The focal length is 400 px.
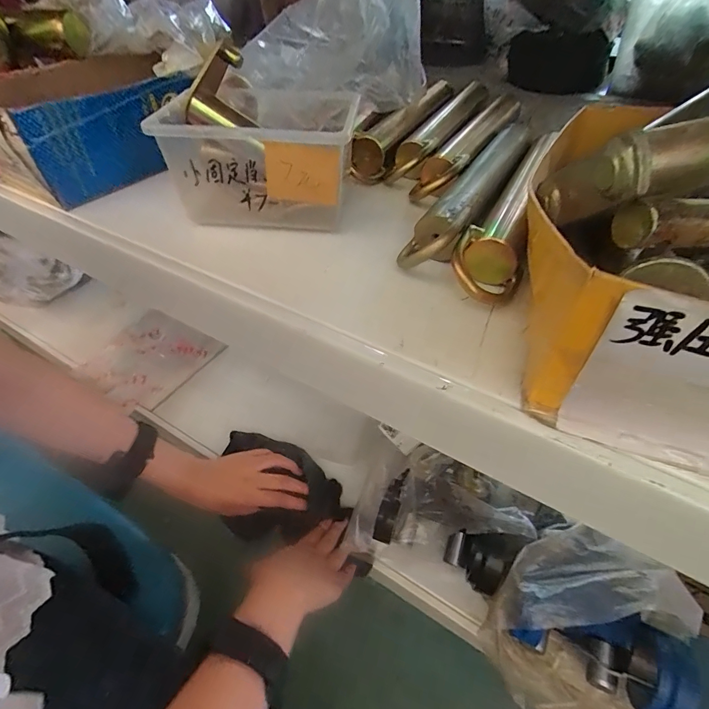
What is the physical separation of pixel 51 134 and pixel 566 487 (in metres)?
0.393

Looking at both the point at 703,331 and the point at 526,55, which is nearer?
the point at 703,331

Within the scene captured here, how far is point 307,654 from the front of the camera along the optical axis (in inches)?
28.35

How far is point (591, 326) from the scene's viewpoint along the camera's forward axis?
0.146 metres

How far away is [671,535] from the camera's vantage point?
0.166m

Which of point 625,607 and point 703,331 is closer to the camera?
point 703,331

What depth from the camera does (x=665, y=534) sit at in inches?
6.56

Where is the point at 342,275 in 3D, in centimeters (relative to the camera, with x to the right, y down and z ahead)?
(-0.9, -5.9, 30.2)

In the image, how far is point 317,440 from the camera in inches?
25.85

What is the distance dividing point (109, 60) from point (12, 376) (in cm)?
29.3

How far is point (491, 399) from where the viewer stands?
0.187 metres

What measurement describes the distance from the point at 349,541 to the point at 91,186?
42.0 centimetres

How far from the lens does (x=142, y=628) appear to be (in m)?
0.384

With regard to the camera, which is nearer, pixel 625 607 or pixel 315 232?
pixel 315 232

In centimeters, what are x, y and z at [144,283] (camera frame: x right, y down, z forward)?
(-14.9, -5.0, 28.5)

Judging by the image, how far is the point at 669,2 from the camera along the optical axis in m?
0.364

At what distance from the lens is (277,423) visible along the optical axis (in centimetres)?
66.9

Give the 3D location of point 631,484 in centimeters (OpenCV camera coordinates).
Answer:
(11.1, 5.2, 16.1)

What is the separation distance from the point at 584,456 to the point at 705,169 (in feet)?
0.384

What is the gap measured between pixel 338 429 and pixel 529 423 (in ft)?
1.617

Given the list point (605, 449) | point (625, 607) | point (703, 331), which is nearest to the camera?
point (703, 331)

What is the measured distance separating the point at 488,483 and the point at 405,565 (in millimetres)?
133

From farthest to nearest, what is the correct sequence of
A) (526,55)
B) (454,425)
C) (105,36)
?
(526,55) > (105,36) > (454,425)
